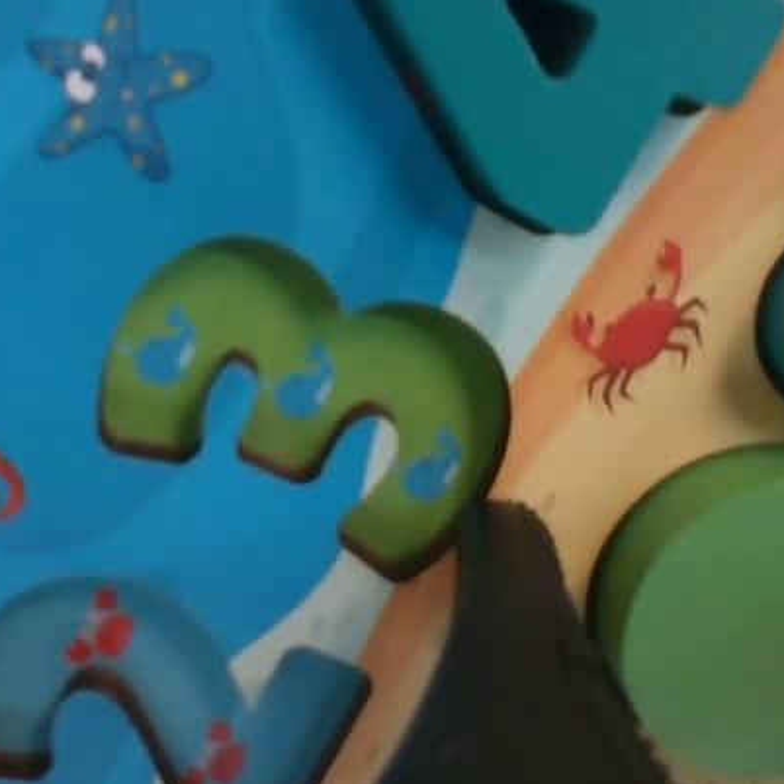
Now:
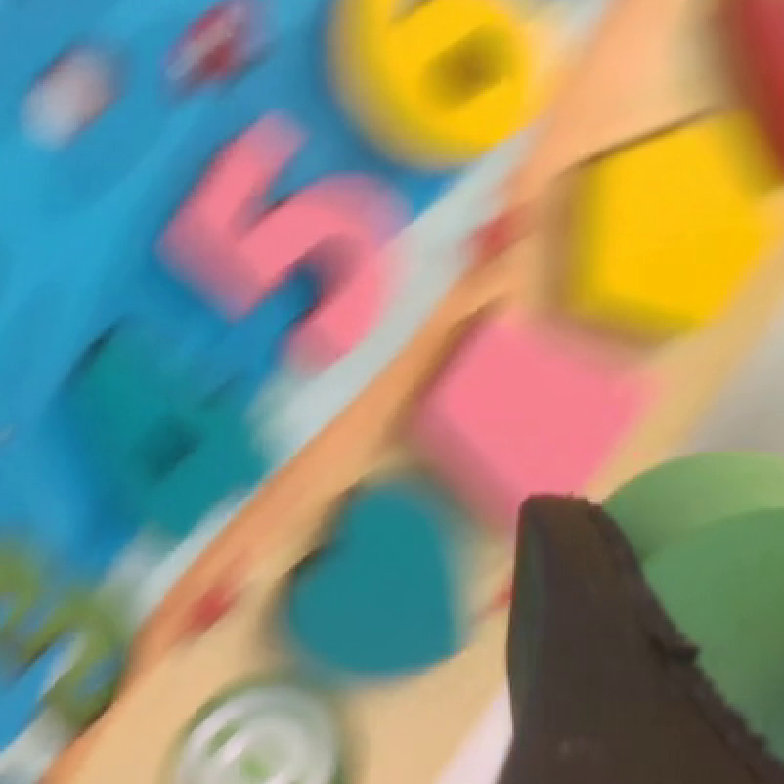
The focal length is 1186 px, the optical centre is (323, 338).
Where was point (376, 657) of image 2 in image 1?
out of view
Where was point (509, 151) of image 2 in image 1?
out of view
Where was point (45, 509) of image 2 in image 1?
[326, 181]
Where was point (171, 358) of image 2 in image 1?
out of view
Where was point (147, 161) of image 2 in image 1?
out of view
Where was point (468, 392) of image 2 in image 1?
out of view
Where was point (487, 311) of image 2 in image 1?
out of view
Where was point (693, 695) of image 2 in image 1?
on the gripper
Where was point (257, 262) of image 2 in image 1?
out of view
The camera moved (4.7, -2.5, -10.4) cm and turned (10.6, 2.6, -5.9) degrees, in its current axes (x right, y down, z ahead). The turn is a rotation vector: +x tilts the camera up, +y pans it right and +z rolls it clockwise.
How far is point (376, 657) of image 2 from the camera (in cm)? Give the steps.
Match in image 1: out of view, so can't triangulate
Depth by eye: about 22.1 cm
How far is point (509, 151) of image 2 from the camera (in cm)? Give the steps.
Match in image 1: out of view, so can't triangulate
Depth by eye: about 21.3 cm
